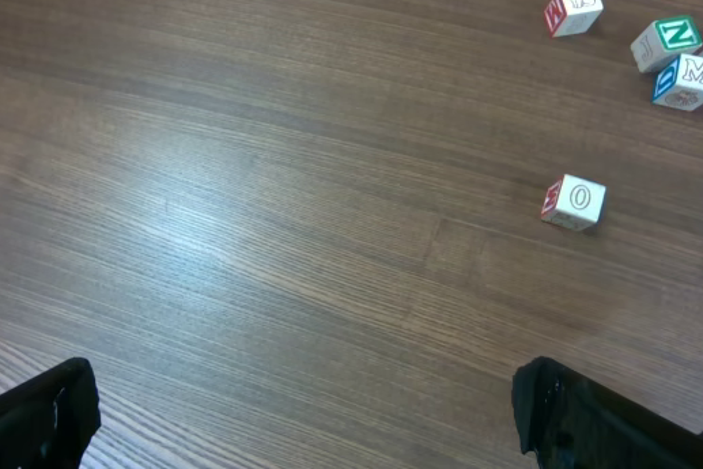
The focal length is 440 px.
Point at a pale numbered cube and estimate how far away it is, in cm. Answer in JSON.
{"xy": [671, 38], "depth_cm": 35.3}
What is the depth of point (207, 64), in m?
0.420
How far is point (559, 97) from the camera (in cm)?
38.0
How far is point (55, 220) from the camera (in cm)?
38.8
